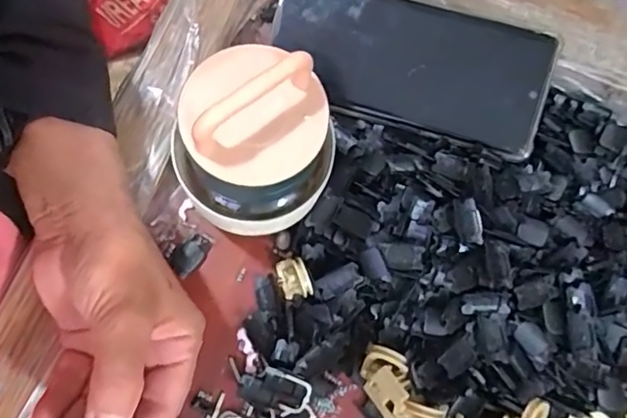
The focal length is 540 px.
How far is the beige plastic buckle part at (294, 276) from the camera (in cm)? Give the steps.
Edges: (289, 257), (302, 298)
Physical span ≈ 2.3 cm
Span in pixels = √((302 − 289)² + (298 − 257)²) = 43 px
Depth = focal length × physical span / span in pixels = 540 × 2.3 / 43 = 28.9 cm
